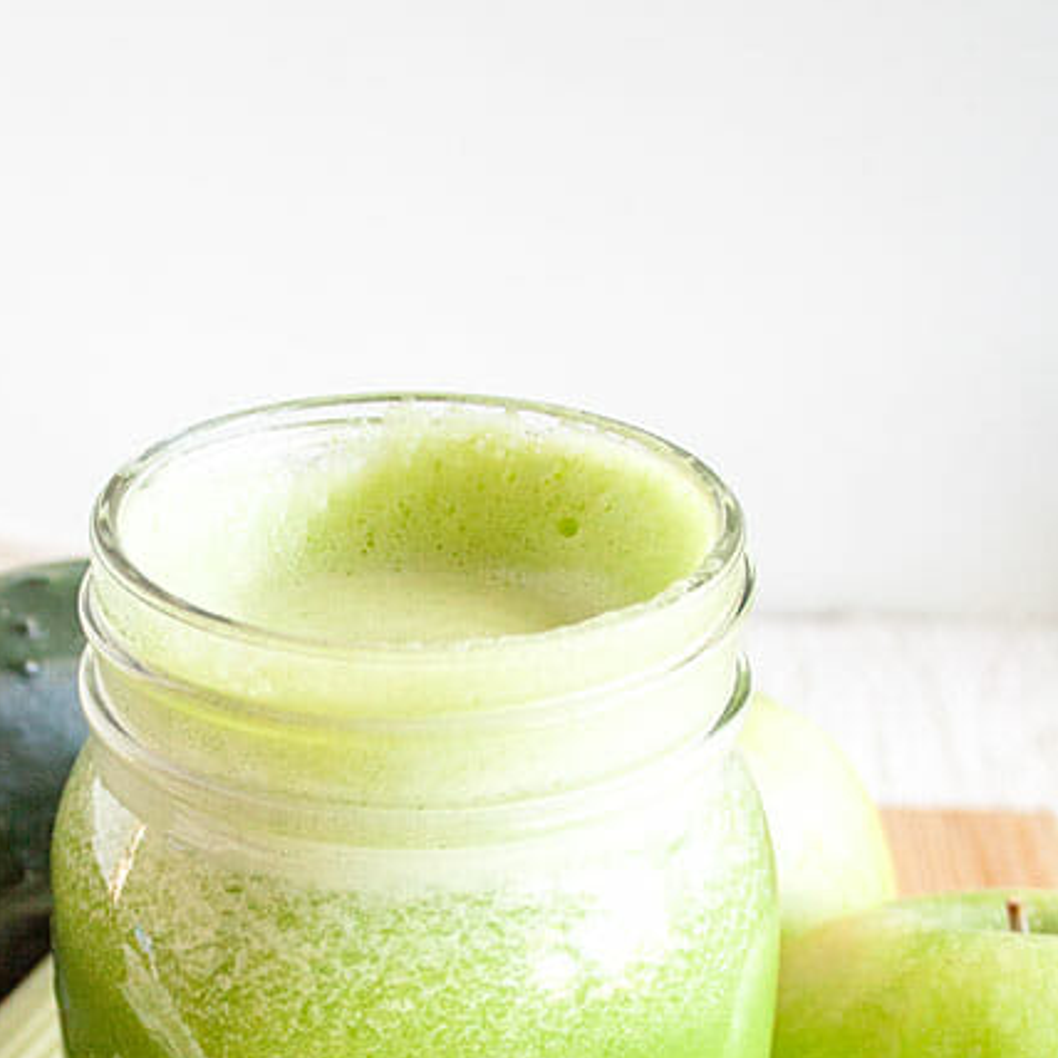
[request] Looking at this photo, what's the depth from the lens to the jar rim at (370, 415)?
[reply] 0.386 meters
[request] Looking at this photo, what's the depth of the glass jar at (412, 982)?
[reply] 0.348 meters
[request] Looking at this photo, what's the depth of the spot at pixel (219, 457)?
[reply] 0.380 meters
